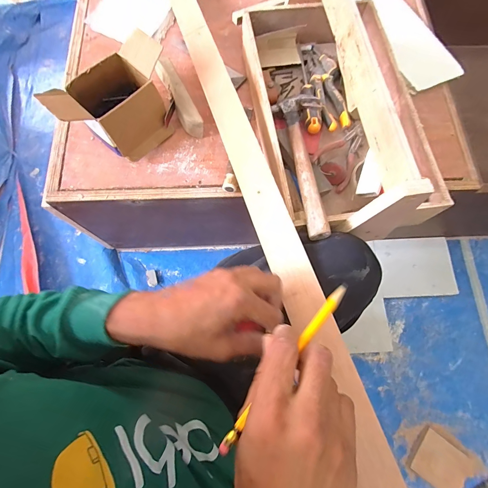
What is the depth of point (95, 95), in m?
0.450
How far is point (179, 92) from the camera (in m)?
0.554
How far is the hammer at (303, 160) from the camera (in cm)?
47.9
